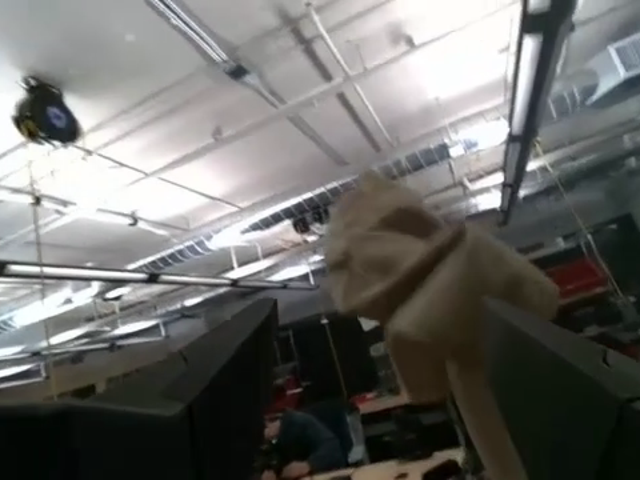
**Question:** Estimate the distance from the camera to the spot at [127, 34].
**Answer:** Around 7 ft

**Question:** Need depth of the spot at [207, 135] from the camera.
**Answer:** Around 10 ft

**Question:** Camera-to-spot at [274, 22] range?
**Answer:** Around 8 ft

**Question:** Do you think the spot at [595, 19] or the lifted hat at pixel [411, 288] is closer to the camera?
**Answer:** The lifted hat at pixel [411, 288]

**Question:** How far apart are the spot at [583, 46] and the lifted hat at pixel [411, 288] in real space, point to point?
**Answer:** Around 13 ft

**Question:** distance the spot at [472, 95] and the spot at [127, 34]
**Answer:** Around 8 ft

